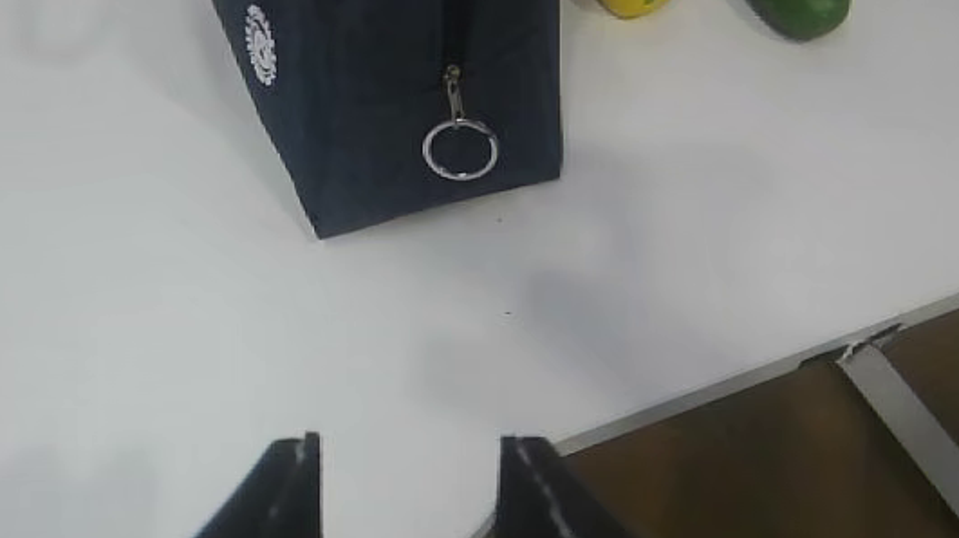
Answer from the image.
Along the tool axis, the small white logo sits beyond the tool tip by 34 centimetres.
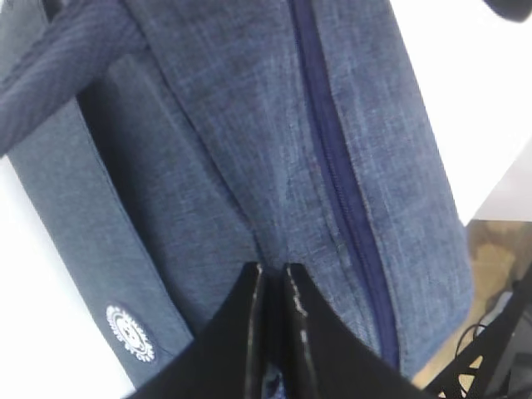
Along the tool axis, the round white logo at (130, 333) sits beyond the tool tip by 5 centimetres.
